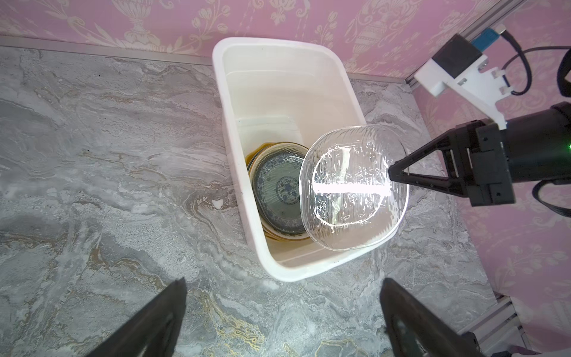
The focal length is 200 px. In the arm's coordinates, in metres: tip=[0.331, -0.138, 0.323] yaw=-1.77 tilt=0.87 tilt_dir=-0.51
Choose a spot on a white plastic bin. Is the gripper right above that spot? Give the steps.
White plastic bin: pixel (288, 98)
Going straight down, the gripper lands at: (222, 264)
Error right in the picture ~ 0.106 m
Error up in the picture ~ 0.324 m
Picture right, in the arm's axes = (cos(yaw), sin(yaw)) = (cos(-1.77), sin(-1.77)) = (-0.198, -0.980)
Picture up, in the arm's axes = (-sin(yaw), cos(yaw)) = (0.980, -0.198)
Move = error right * picture right + error up * picture up = 0.106 * (-0.198, -0.980) + 0.324 * (0.980, -0.198) = (0.297, -0.168) m
New position = tip + move = (0.331, -0.138) + (0.297, -0.168) = (0.628, -0.306) m
Distance to move = sqrt(0.297**2 + (-0.168)**2) = 0.341 m
Lined up (within 0.02 m)? 0.341 >= 0.02, so no
